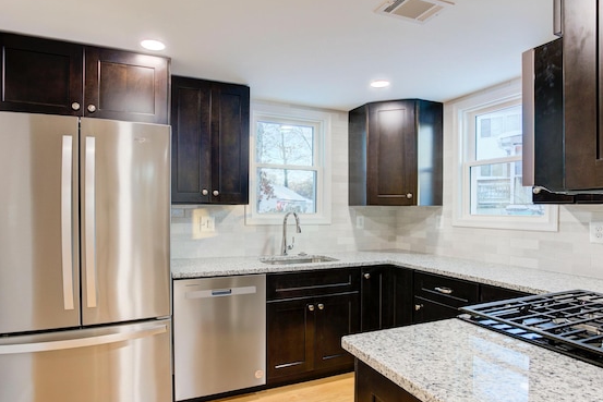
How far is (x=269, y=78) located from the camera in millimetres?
2778

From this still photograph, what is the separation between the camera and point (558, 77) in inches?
32.4

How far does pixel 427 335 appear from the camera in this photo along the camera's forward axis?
118 cm

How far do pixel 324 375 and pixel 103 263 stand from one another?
1.85 m

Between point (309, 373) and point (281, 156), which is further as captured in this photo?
point (281, 156)

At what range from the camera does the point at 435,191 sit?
339cm

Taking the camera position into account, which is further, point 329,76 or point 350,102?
point 350,102

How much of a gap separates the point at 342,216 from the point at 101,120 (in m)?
2.34

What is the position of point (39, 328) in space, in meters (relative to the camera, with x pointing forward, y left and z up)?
(1.84, 1.34, -0.65)

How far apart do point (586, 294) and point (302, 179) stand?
237 centimetres

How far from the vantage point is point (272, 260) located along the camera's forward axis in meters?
3.13

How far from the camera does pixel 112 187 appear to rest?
6.49 ft

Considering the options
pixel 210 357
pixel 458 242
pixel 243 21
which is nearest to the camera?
pixel 243 21

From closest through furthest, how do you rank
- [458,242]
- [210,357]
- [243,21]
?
1. [243,21]
2. [210,357]
3. [458,242]

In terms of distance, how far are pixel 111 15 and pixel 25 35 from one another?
2.02ft

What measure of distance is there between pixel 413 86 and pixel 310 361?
7.36 ft

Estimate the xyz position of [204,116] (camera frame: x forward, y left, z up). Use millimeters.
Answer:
(2747, 723, 630)

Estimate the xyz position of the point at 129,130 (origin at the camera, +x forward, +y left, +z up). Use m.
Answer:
(2.03, 0.96, 0.39)

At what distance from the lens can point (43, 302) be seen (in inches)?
72.3

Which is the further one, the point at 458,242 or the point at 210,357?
the point at 458,242

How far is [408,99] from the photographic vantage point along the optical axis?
3290mm

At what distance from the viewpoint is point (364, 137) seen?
3.46 metres

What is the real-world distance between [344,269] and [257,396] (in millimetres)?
1096
